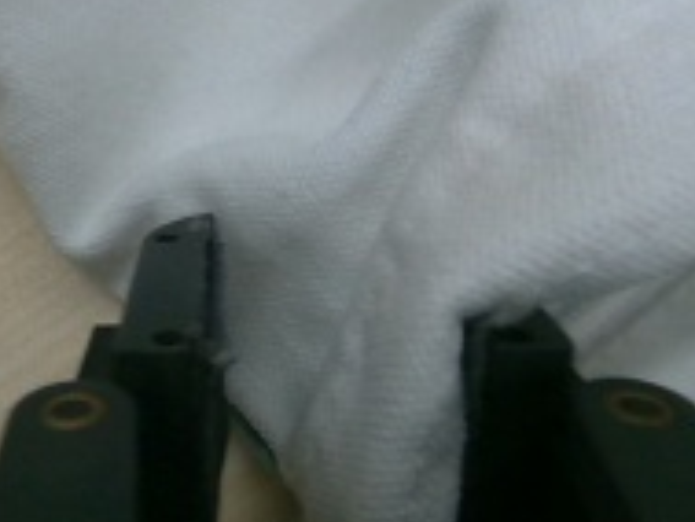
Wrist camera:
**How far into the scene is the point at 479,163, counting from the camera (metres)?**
About 0.090 m

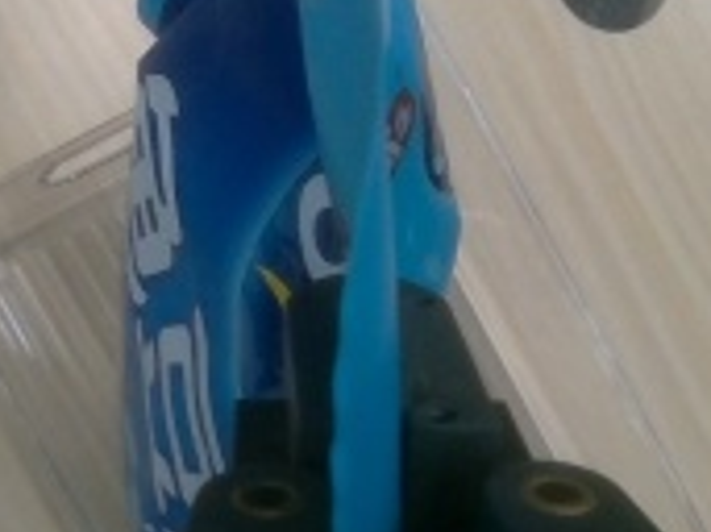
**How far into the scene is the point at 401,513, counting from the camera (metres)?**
About 0.078 m

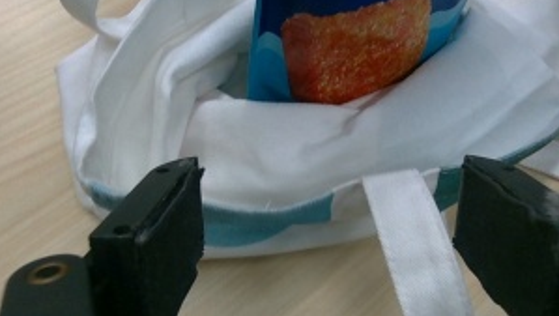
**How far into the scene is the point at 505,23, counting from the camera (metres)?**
About 0.244 m

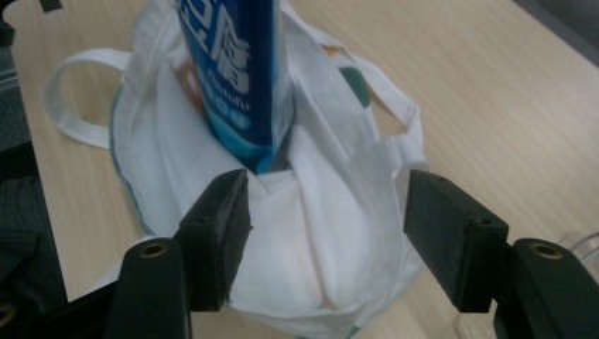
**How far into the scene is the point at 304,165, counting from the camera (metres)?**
About 0.237 m

